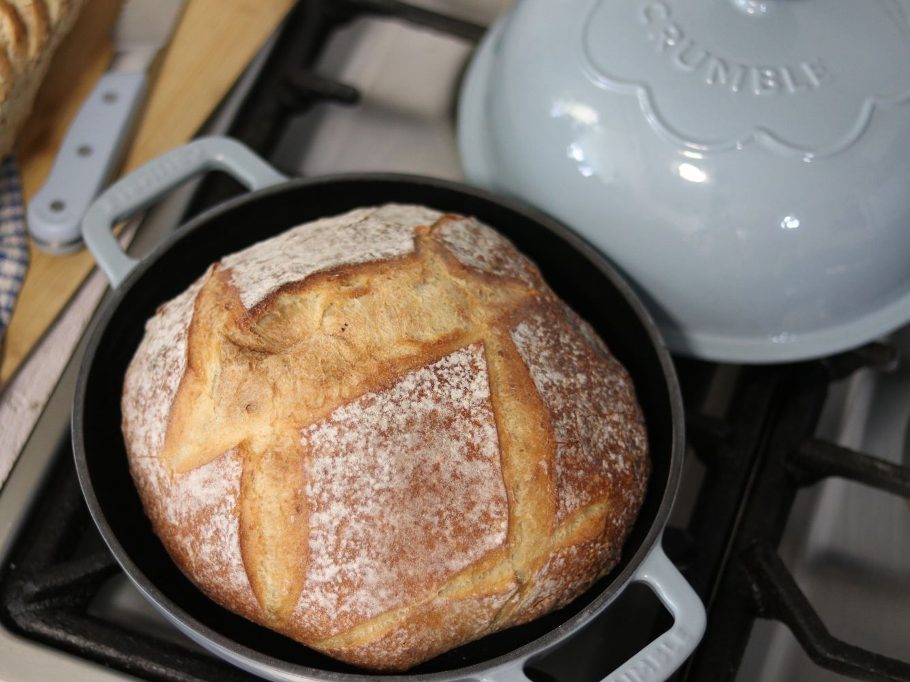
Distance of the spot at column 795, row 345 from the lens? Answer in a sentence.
Along the camera's viewing axis, the spot at column 795, row 345 is 0.599 metres out.
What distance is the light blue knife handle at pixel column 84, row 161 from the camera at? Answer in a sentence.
From the look of it, the light blue knife handle at pixel column 84, row 161 is 0.640 metres from the camera.
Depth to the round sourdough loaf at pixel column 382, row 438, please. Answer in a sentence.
The round sourdough loaf at pixel column 382, row 438 appears at a camera distance of 0.503 metres.
